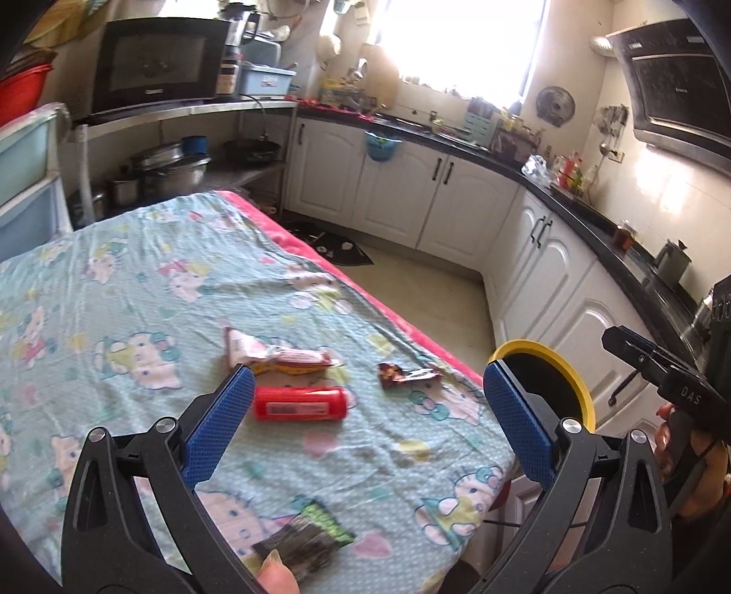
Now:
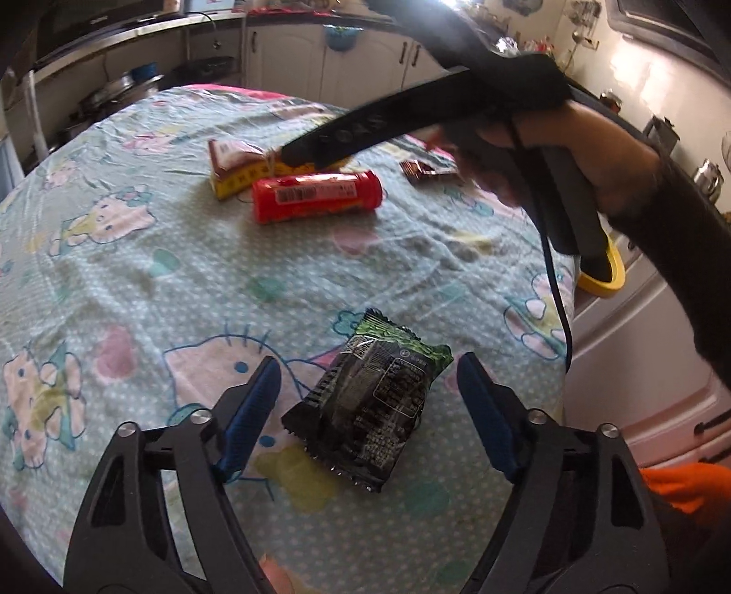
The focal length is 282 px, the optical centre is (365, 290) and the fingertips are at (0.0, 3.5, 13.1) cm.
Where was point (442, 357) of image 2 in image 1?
[346, 539]
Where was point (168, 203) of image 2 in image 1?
[192, 371]
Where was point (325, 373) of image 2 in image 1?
[278, 530]
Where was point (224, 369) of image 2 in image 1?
[223, 512]
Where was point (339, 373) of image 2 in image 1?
[284, 535]
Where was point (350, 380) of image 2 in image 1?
[289, 539]
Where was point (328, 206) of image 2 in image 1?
[305, 418]
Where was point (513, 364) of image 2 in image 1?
[408, 544]
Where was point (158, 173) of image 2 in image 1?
[185, 328]
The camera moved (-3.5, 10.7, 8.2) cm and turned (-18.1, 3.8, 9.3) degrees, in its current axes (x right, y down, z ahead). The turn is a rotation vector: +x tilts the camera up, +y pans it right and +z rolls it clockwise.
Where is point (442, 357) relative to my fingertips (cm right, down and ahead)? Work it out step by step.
In image 1: (346, 539)
Lens distortion: too large to triangulate
Depth ≈ 12.3 cm
Right of the camera ≈ 3.6 cm
Down from the camera ≈ 3.1 cm
Offset = (right, down, depth) - fingertips = (3.6, 3.1, 12.3) - (0.0, 3.5, 13.1) = (3.6, -0.4, -0.8) cm
Between the fingers? maybe
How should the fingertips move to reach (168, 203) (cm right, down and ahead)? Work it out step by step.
In image 1: (192, 371)
Lens distortion: too large to triangulate
Depth ≈ 18.0 cm
Right of the camera ≈ -15.9 cm
Down from the camera ≈ -7.1 cm
Offset = (right, down, depth) - fingertips = (-15.9, -7.1, 18.0) - (0.0, 3.5, 13.1) = (-15.9, -10.6, 4.9) cm
Between the fingers? no
